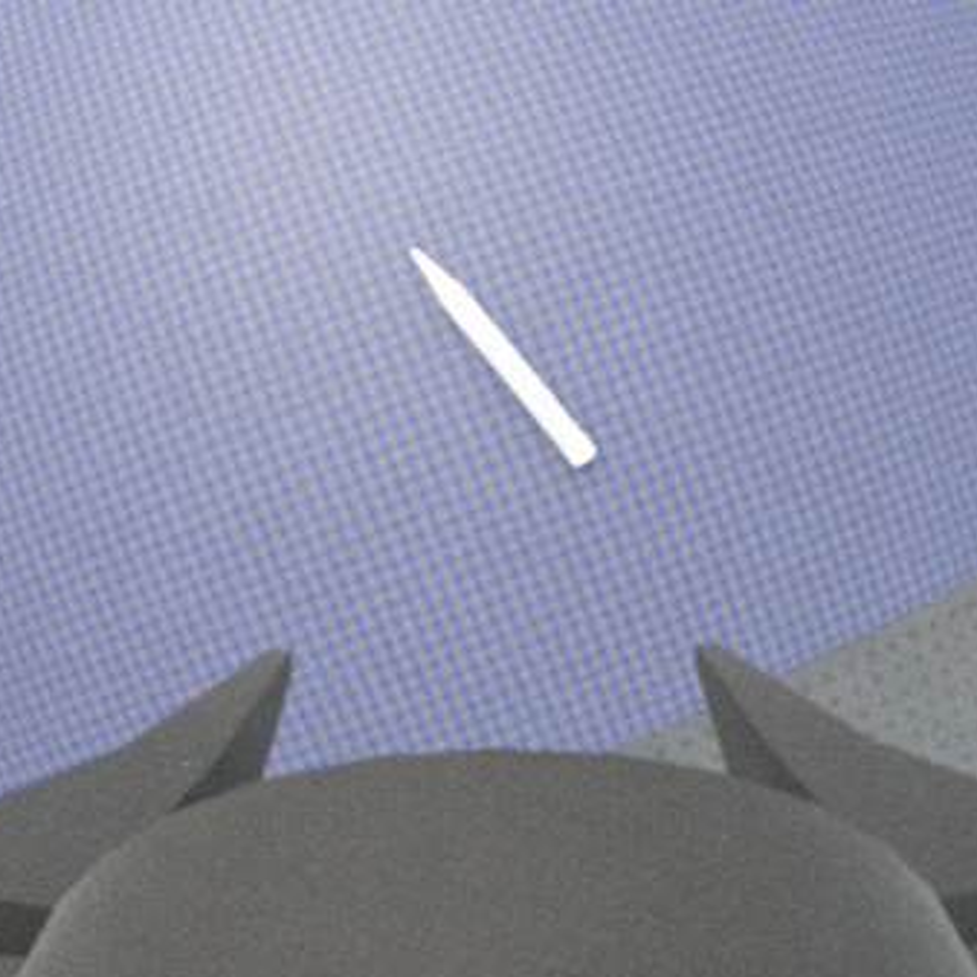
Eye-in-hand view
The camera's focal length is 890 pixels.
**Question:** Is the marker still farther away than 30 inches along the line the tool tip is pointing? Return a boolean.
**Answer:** false

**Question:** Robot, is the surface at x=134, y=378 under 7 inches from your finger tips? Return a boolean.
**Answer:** false

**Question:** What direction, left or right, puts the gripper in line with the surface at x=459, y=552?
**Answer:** left

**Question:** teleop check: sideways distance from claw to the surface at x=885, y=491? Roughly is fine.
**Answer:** right by 8 inches

